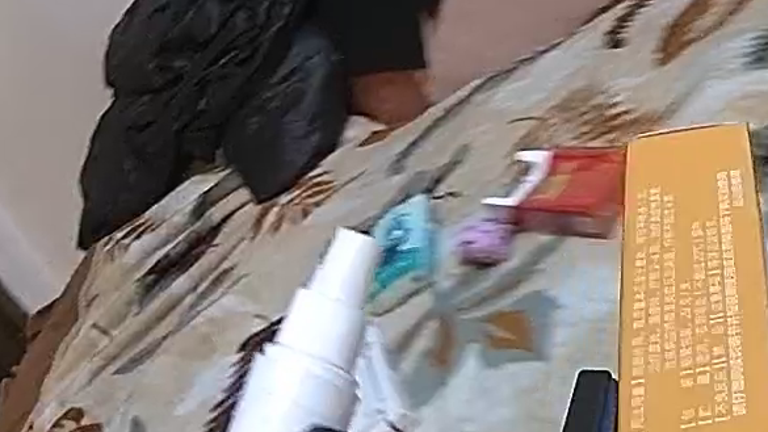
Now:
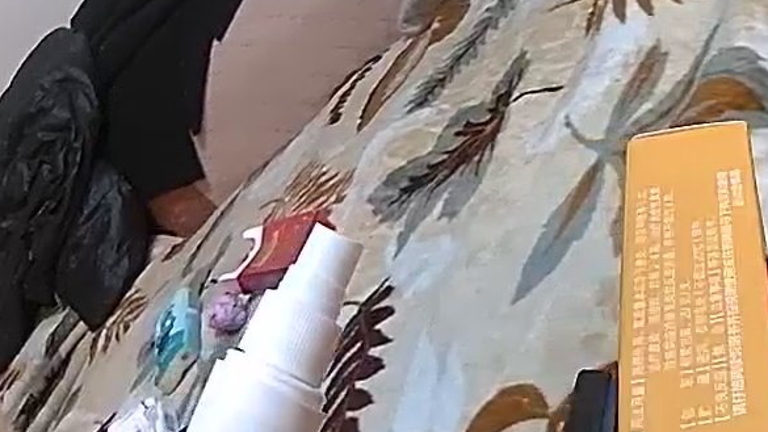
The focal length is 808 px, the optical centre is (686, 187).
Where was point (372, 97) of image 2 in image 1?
[671, 32]
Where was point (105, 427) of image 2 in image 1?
[274, 327]
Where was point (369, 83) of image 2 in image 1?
[661, 14]
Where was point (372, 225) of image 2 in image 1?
hidden
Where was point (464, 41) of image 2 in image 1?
out of view
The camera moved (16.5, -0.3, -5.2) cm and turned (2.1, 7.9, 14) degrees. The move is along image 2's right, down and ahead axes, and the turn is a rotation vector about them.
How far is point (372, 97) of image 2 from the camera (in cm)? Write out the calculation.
Same point in image 1: (671, 32)
Lens distortion: too large to triangulate
Depth by eye ≈ 72.3 cm
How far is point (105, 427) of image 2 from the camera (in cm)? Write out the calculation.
Same point in image 1: (274, 327)
Lens distortion: too large to triangulate
Depth by eye ≈ 55.8 cm
